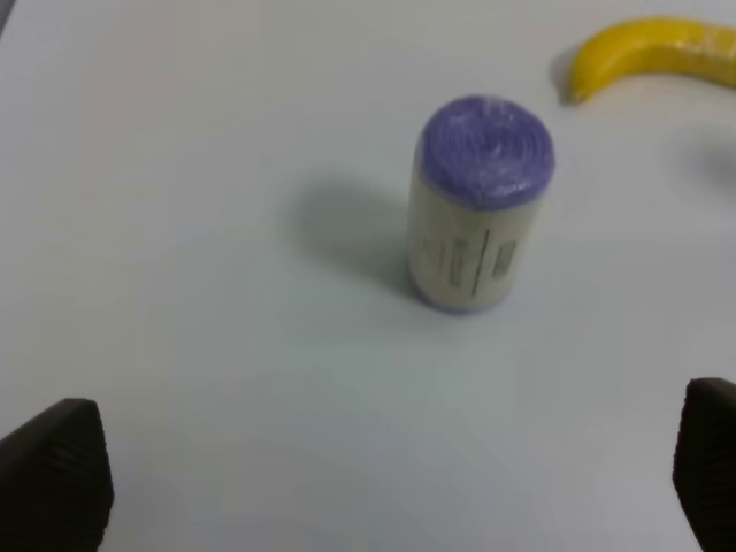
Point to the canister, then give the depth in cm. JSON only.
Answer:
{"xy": [478, 207], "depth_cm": 29.6}

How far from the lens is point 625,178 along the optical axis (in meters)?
0.44

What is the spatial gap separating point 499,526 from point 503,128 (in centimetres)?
18.3

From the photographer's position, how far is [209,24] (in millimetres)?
497

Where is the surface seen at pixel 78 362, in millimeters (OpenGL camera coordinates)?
(-152, -44, -367)

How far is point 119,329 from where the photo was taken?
377 millimetres

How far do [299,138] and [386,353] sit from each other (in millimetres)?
157

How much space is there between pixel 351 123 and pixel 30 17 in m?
0.24

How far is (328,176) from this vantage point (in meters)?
0.43

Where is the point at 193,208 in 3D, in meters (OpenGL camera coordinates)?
(-0.105, 0.041, -0.417)

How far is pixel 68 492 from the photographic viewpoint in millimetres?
105

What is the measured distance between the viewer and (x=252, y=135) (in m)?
0.45

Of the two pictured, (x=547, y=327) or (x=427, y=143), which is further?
(x=547, y=327)

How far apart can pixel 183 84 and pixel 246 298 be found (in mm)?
170

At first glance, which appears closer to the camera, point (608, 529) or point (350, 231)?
point (608, 529)

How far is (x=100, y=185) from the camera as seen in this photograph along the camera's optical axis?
424 mm

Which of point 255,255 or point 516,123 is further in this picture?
point 255,255

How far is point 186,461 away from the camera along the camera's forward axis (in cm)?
34.3
